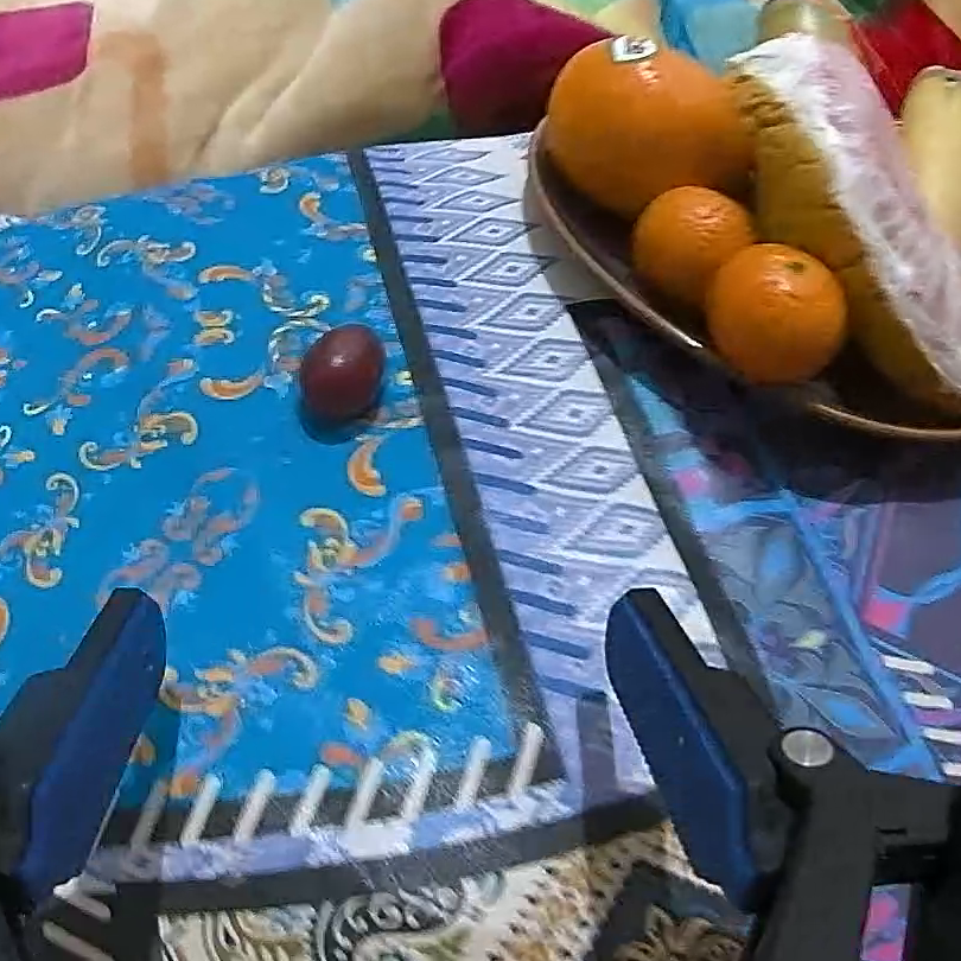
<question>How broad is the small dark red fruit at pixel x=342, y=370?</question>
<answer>2.0 cm</answer>
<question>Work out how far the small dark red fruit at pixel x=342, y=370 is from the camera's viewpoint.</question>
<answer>17.0 cm</answer>
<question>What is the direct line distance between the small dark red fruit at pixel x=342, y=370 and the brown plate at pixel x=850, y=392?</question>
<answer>12.7 cm</answer>
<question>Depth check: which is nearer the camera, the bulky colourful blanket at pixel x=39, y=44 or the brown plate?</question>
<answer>the brown plate</answer>
